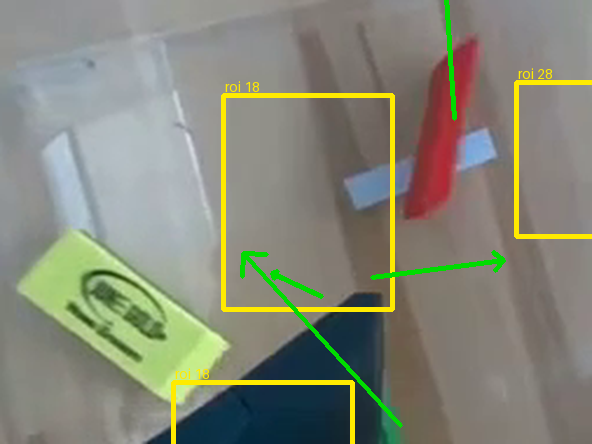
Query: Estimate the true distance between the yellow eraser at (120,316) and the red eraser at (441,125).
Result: Around 10.0 centimeters.
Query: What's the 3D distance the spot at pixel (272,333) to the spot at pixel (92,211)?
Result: It comes to 5.7 centimeters.
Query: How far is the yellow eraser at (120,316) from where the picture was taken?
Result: It's about 20.3 centimeters away.
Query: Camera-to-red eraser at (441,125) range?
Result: It's about 21.4 centimeters away.
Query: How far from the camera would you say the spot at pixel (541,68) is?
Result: Maybe 21.8 centimeters.
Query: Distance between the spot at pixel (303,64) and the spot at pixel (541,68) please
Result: I get 7.1 centimeters.
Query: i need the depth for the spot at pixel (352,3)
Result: 21.9 centimeters, roughly.
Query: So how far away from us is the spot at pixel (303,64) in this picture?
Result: I'd estimate 21.7 centimeters.
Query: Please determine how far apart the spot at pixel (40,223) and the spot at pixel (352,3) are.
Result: Roughly 10.3 centimeters in a straight line.
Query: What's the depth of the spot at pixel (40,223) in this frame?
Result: The camera is 21.3 centimeters from the spot at pixel (40,223).
